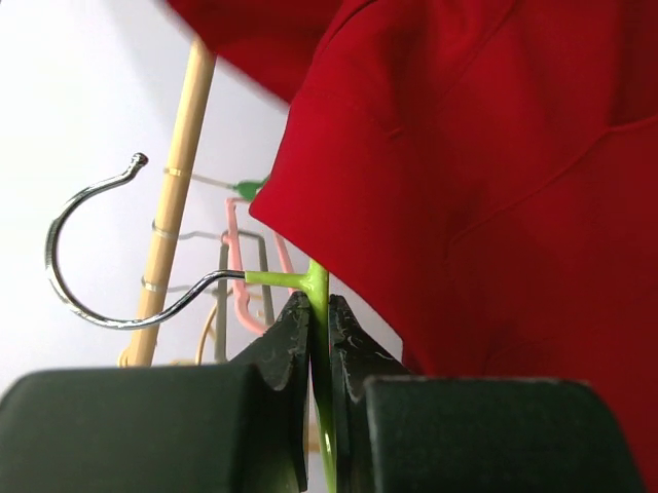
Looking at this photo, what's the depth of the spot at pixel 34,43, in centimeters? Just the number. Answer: 68.9
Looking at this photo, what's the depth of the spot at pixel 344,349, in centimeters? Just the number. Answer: 9.0
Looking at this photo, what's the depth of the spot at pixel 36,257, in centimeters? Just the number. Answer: 65.2
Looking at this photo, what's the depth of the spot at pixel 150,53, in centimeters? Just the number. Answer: 74.9
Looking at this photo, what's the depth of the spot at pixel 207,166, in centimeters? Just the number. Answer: 75.8
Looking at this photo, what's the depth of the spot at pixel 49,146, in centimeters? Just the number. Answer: 67.8
